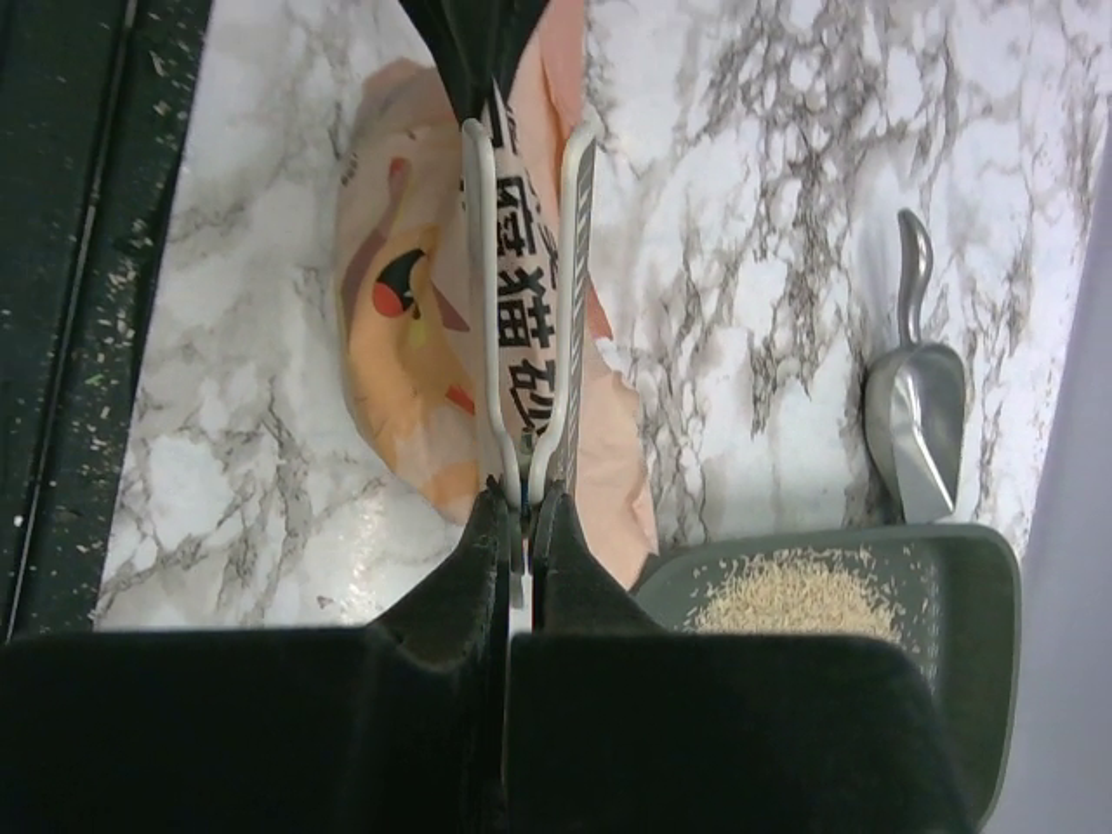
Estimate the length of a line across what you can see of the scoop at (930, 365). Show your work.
Actual size ≈ 6.7 cm
Endpoints: (874, 365), (963, 365)
Size in the image = 963 - 874 = 89 px
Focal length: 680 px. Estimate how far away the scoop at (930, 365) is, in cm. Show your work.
Depth = focal length * actual size / size in the image = 680 * 6.7 / 89 = 51.2 cm
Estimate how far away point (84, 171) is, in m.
0.32
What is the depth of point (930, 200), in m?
0.53
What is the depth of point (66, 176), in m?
0.32
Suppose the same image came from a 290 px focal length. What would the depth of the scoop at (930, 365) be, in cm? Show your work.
Depth = focal length * actual size / size in the image = 290 * 6.7 / 89 = 21.8 cm
